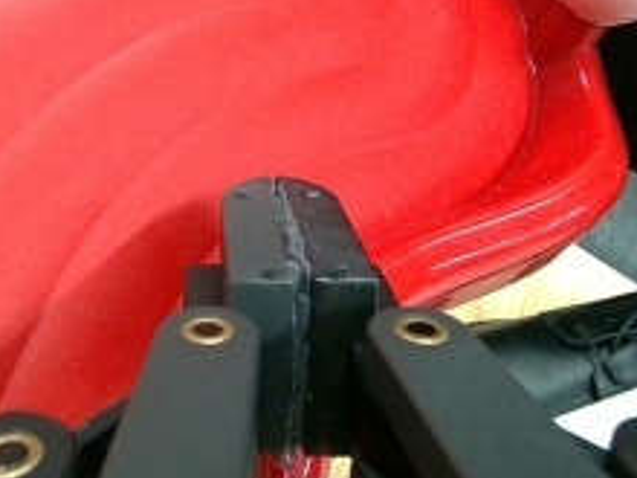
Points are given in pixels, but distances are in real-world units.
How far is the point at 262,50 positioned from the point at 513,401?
0.10 m

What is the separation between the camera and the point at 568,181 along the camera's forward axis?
0.476 feet

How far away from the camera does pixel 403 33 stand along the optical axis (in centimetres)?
16.1

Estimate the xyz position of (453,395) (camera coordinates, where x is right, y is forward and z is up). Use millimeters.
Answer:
(13, 65, -15)

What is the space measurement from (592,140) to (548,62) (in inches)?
1.28

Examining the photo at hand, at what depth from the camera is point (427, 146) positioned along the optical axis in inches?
5.97

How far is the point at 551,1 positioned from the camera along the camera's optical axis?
174mm

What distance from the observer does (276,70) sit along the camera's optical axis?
140mm

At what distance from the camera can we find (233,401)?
6.1cm

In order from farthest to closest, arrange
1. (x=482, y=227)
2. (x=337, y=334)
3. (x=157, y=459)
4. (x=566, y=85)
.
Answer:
(x=566, y=85)
(x=482, y=227)
(x=337, y=334)
(x=157, y=459)

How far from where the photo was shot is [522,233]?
13.5 centimetres

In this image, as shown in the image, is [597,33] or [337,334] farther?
[597,33]

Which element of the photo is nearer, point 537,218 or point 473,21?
point 537,218

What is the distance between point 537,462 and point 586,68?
143 millimetres

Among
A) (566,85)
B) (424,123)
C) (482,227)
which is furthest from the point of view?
(566,85)

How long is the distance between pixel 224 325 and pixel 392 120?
0.297 ft

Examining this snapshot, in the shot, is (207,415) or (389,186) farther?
(389,186)

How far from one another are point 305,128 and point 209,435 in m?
0.09

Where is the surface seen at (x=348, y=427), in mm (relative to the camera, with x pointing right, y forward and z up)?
(4, 86, -25)

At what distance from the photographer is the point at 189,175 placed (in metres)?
0.12

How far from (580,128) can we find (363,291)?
104mm

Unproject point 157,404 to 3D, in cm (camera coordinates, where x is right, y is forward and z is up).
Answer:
(-1.6, 5.9, -1.6)

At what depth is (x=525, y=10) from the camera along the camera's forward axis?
0.588ft
